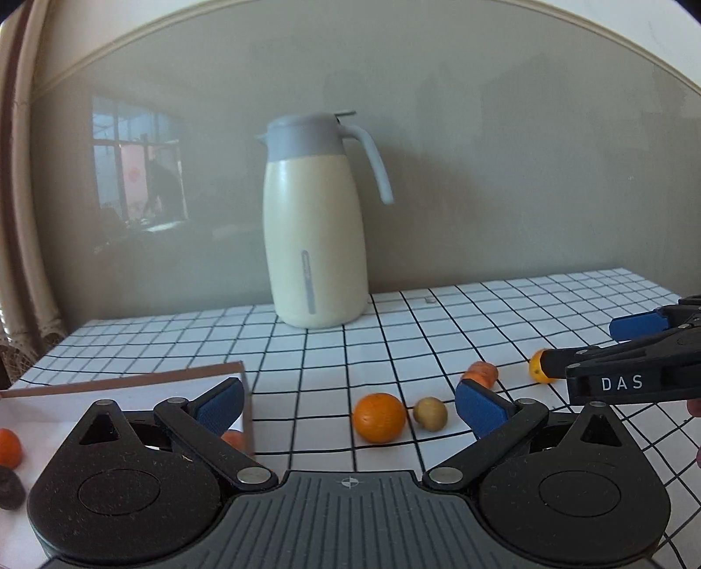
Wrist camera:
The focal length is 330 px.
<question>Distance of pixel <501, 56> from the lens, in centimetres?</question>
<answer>40.5</answer>
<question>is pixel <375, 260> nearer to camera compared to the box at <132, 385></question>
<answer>no</answer>
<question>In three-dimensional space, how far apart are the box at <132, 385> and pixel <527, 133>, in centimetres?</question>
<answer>66.5</answer>
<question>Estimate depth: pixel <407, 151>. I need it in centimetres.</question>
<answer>46.7</answer>
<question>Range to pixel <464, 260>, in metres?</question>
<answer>0.531</answer>
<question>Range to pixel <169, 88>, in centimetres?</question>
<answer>40.6</answer>
